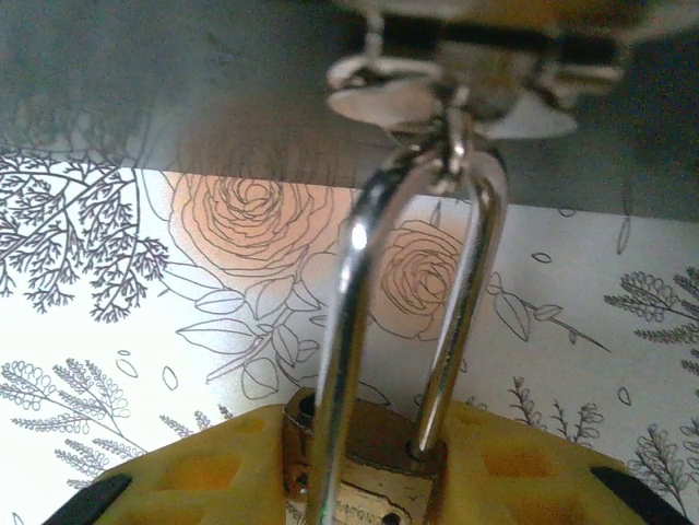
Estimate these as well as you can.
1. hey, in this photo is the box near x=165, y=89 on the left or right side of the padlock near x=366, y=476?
left
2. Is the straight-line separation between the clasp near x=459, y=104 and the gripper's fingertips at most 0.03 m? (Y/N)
N
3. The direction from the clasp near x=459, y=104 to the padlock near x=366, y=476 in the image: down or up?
down
